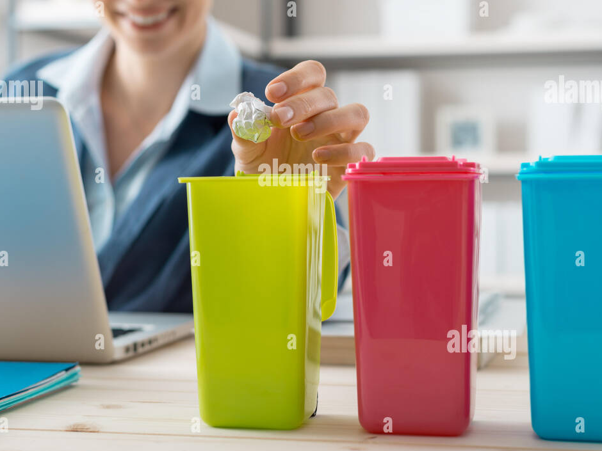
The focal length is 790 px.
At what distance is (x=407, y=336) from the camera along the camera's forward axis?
564 mm

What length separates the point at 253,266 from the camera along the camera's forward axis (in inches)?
23.0

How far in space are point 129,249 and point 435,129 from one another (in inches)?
62.0

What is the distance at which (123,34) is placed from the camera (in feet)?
5.38

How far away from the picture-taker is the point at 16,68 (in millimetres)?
1698

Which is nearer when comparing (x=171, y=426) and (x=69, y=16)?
(x=171, y=426)

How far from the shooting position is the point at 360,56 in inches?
108

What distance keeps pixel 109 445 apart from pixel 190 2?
3.99 ft

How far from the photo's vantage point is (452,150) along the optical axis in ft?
8.86

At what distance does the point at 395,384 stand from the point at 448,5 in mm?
2215

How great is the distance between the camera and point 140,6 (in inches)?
61.7

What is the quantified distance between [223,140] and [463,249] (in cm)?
100

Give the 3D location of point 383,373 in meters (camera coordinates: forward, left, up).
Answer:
(0.57, -0.06, -0.11)

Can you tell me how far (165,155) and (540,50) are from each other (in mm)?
1510

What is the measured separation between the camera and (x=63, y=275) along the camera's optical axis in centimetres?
75

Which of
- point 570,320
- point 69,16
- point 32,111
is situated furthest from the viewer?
point 69,16

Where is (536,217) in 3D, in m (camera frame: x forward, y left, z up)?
(0.55, -0.16, 0.01)

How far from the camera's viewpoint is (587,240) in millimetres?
536

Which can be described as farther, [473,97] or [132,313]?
[473,97]

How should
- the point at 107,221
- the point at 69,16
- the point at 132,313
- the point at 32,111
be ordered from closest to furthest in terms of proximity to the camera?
1. the point at 32,111
2. the point at 132,313
3. the point at 107,221
4. the point at 69,16

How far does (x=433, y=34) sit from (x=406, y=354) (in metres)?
2.17

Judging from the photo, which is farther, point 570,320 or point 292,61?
point 292,61

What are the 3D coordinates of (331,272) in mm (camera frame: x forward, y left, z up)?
(634, -24, -38)
